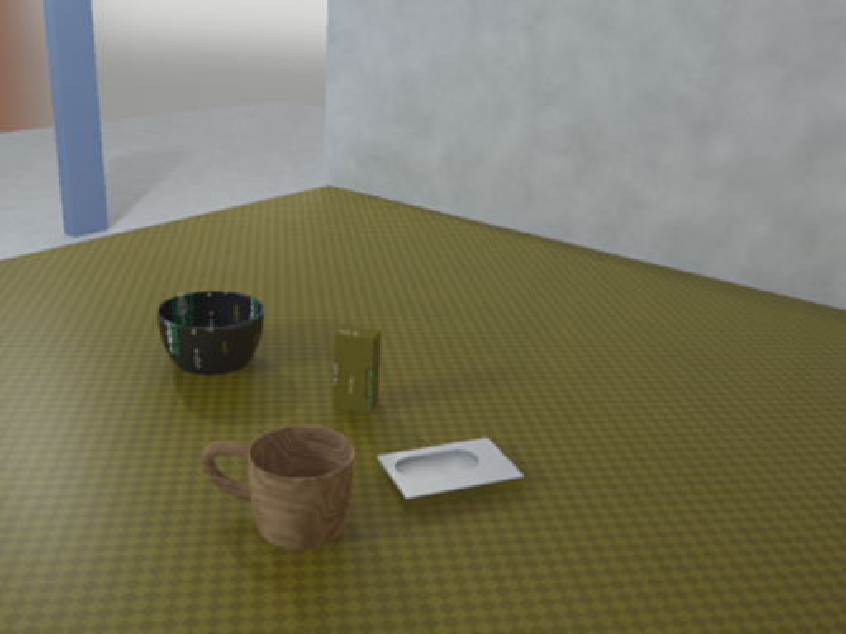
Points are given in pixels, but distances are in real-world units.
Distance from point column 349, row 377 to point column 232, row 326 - 12.7 cm
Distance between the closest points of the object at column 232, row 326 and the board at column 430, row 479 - 20.6 cm
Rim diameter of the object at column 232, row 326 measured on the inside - 9.8 cm
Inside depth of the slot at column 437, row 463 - 0.5 cm
